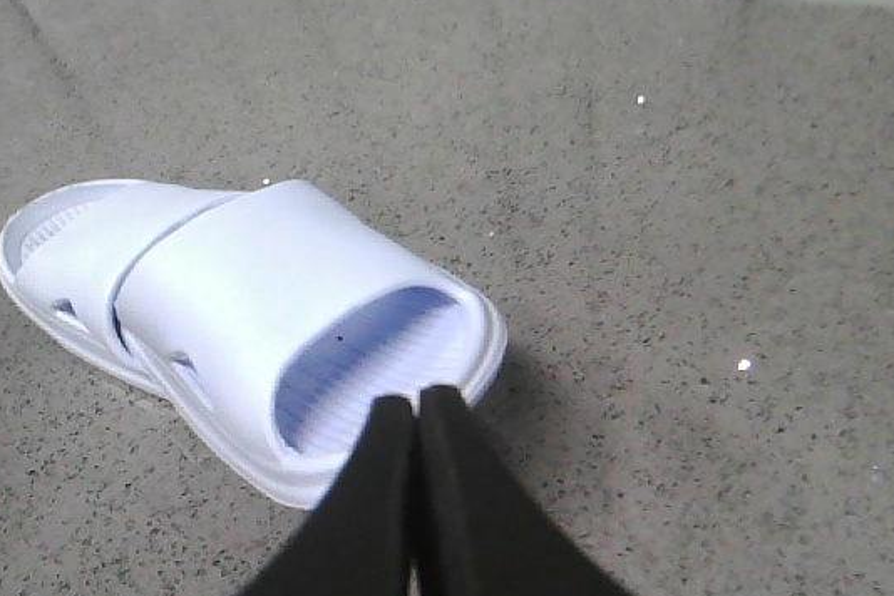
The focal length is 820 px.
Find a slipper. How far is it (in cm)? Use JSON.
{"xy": [262, 308], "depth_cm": 26.1}
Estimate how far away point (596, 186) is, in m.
0.409
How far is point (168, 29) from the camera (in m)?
0.641
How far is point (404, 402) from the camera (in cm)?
10.9
